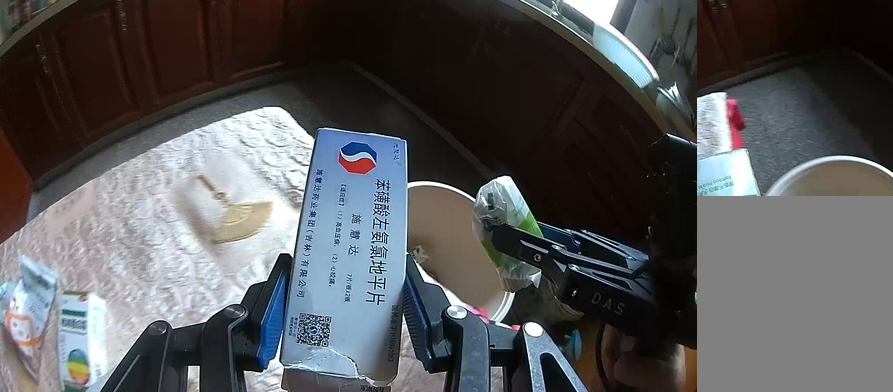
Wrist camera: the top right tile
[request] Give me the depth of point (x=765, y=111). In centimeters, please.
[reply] 124 centimetres
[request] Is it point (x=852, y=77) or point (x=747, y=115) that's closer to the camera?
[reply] point (x=747, y=115)
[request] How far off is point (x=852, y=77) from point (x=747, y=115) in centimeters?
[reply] 74 centimetres
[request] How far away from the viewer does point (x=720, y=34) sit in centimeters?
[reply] 127 centimetres
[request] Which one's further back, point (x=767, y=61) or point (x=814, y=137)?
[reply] point (x=767, y=61)
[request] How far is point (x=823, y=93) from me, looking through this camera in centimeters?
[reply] 132 centimetres
